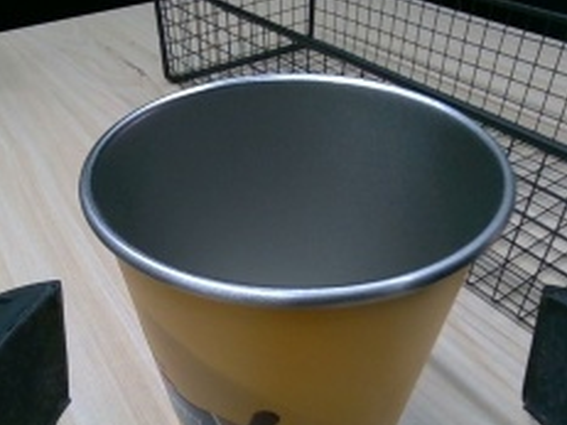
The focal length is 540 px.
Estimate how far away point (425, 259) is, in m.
0.136
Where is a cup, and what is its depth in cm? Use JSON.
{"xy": [298, 197], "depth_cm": 15.8}
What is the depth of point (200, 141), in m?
0.142
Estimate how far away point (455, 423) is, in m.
0.187
